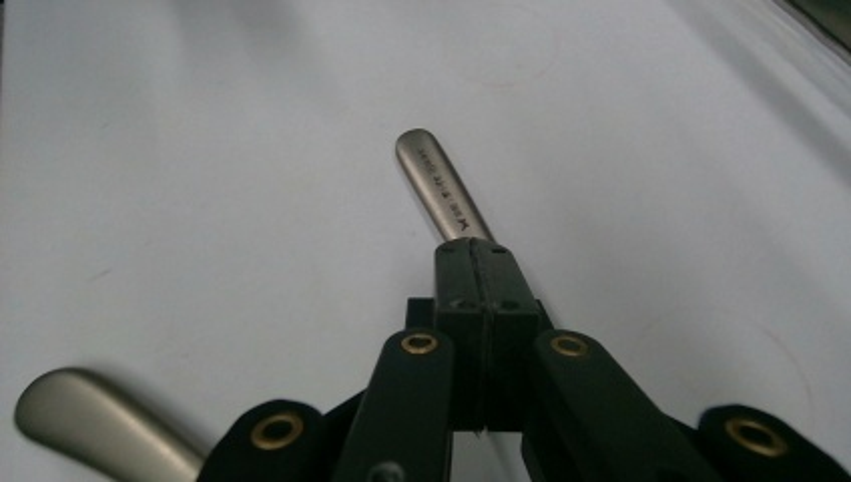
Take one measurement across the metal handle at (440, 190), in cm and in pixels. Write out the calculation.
Physical size ~ 1.3 cm
Edges: (422, 201), (460, 179)
Size in the image = sqrt((460 - 422)**2 + (201 - 179)**2) = 44 px
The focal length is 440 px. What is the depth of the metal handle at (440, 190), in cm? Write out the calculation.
Distance from the camera = focal length * physical size / size in the image = 440 * 1.3 / 44 = 13.0 cm
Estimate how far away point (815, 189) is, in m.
0.117
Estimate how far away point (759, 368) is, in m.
0.100
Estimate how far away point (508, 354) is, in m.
0.072
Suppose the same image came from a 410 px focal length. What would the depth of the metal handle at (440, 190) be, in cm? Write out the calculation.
Distance from the camera = focal length * physical size / size in the image = 410 * 1.3 / 44 = 12.1 cm
